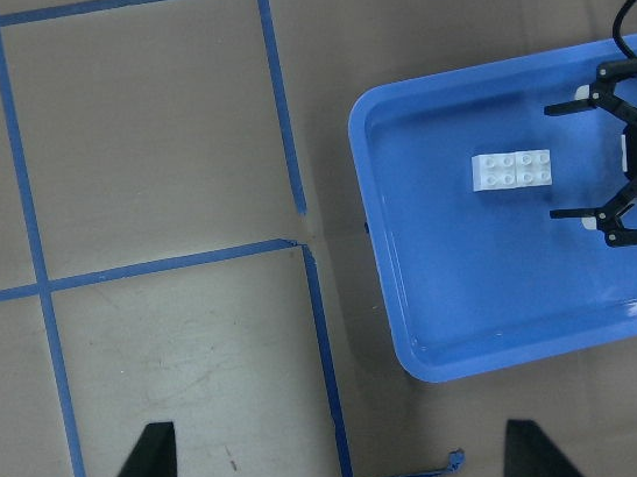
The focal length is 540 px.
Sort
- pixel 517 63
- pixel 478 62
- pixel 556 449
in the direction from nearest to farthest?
pixel 556 449, pixel 517 63, pixel 478 62

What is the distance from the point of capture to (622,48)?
47.8cm

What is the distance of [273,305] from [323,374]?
79 mm

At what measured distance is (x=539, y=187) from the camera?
1.690 ft

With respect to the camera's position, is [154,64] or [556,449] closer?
[556,449]

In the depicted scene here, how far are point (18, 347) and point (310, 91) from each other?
1.155 feet

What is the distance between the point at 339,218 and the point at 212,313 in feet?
0.48

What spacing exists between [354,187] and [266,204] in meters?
0.08

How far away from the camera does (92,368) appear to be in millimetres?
485

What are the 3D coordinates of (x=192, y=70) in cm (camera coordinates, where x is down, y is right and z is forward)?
(-15.3, -11.4, 48.5)

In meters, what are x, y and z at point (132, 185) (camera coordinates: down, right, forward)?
(-0.048, -0.169, 0.483)

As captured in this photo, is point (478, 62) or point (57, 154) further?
point (478, 62)

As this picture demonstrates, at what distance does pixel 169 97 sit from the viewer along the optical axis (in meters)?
0.48

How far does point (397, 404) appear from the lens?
510 millimetres

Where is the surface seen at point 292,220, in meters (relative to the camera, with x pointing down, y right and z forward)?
(-0.017, -0.024, 0.497)

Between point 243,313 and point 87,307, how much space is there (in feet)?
0.46

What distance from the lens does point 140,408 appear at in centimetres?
49.0

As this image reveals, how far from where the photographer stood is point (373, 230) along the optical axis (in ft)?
1.54

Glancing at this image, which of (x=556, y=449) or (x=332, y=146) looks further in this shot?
(x=332, y=146)

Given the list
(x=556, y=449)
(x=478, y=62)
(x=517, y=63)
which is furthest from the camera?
(x=478, y=62)

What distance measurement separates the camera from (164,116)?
0.48 metres

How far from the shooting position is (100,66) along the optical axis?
1.567ft

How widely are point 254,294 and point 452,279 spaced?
0.18 meters
